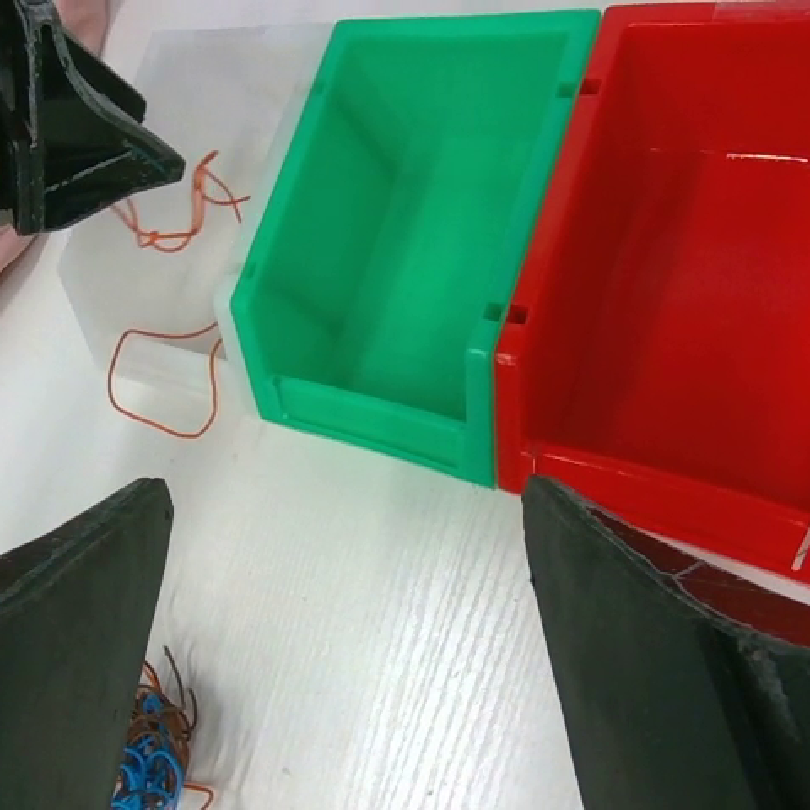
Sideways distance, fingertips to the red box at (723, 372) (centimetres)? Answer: Right: 15.0 cm
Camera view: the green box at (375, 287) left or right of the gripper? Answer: Right
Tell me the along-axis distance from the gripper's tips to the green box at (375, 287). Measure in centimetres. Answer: Approximately 20.1 cm
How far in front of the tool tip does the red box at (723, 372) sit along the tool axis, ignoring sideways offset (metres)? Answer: Approximately 0.112 m
